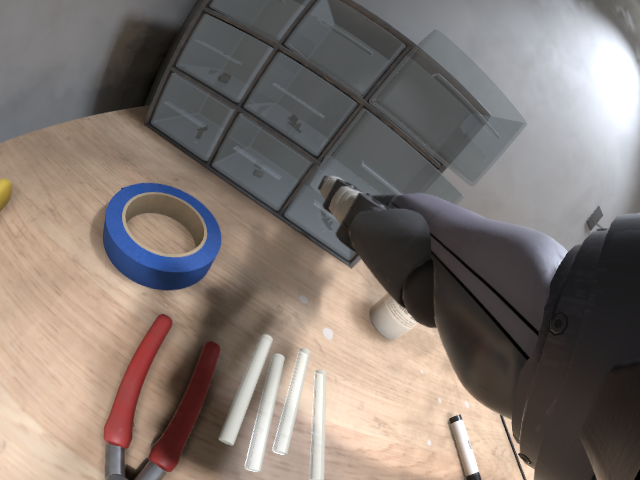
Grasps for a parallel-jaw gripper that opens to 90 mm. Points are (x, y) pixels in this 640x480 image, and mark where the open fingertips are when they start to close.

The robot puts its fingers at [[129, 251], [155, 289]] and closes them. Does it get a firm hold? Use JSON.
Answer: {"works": false, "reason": "finger_hits_object"}

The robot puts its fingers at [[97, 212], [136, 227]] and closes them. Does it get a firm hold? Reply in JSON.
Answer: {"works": true}

